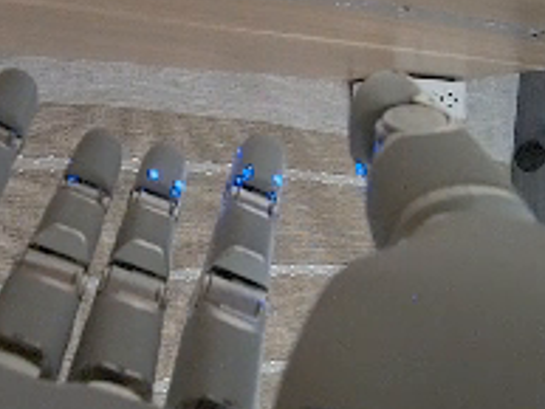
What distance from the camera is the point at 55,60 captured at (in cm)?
59.3

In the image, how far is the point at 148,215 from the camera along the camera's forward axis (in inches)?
5.67

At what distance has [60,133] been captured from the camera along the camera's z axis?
0.60 metres

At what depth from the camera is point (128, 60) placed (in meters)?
0.63

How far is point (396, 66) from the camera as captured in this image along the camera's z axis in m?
0.77

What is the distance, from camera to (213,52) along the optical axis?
2.013 ft

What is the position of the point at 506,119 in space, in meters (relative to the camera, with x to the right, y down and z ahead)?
(0.345, -0.116, 1.020)

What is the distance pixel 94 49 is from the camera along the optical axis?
0.57 metres

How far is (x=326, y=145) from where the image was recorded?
2.729 ft

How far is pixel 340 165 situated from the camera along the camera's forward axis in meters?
0.85
